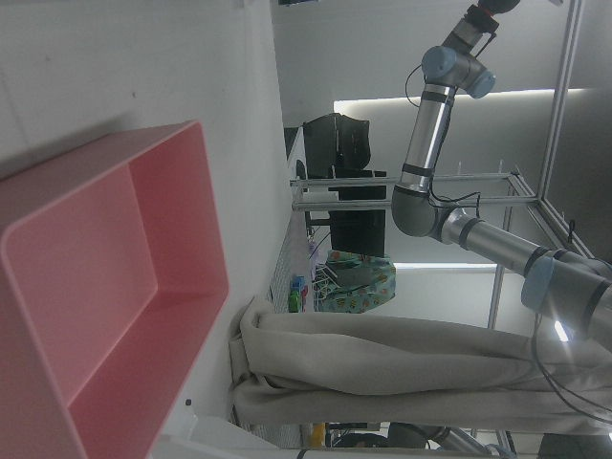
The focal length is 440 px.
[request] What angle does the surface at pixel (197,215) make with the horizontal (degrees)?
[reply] 89°
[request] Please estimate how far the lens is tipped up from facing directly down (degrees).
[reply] 82°
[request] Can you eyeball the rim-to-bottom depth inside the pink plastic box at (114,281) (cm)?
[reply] 9.9 centimetres
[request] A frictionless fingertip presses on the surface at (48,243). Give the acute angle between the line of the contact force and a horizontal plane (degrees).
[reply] 89°
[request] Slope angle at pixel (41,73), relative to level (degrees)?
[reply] 0°
